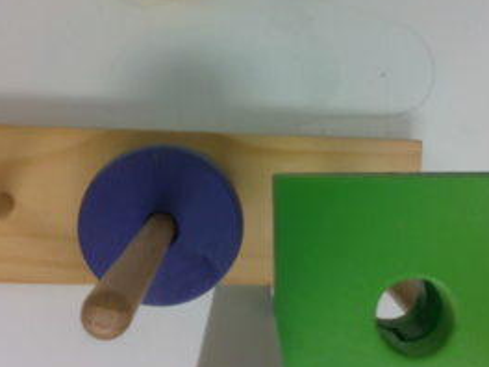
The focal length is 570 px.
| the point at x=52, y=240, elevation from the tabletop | 1.6 cm |
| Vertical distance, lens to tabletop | 33.5 cm |
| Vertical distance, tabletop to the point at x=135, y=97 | 0.0 cm |
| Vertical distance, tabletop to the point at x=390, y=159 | 2.1 cm |
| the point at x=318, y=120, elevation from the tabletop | 0.0 cm |
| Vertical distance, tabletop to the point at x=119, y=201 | 6.8 cm |
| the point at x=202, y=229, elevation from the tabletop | 6.5 cm |
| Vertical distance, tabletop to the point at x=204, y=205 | 6.6 cm |
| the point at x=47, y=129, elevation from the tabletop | 1.7 cm |
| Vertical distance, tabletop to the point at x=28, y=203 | 1.7 cm |
